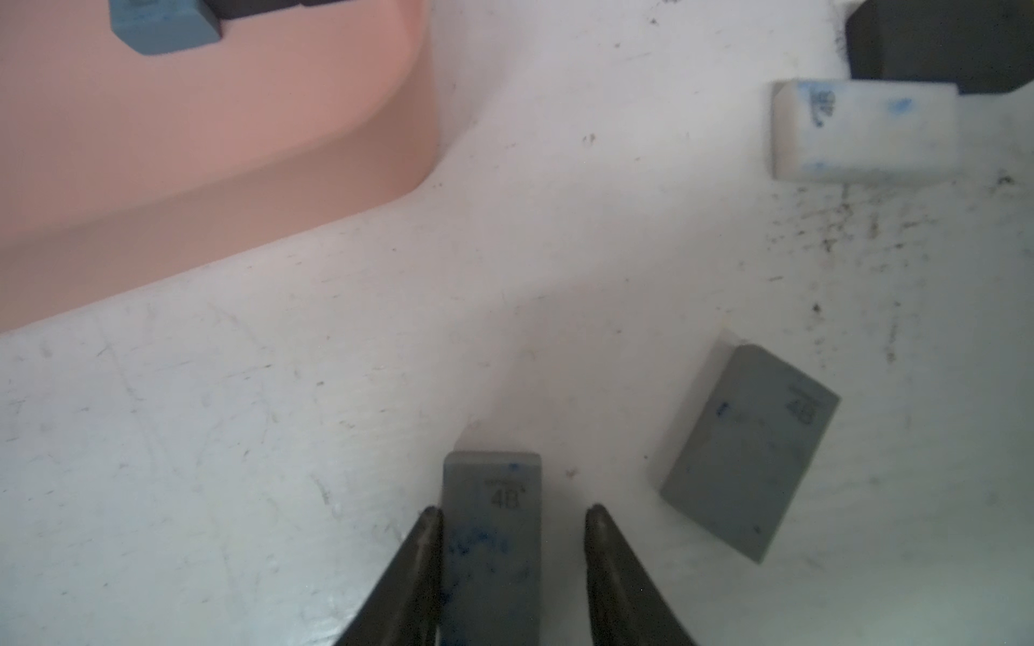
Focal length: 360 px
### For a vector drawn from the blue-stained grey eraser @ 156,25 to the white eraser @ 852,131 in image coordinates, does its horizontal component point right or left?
right

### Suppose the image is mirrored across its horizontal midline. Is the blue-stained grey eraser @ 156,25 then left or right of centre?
left

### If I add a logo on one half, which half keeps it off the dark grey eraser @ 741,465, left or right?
left

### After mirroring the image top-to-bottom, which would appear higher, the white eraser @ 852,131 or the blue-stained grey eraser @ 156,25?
the white eraser

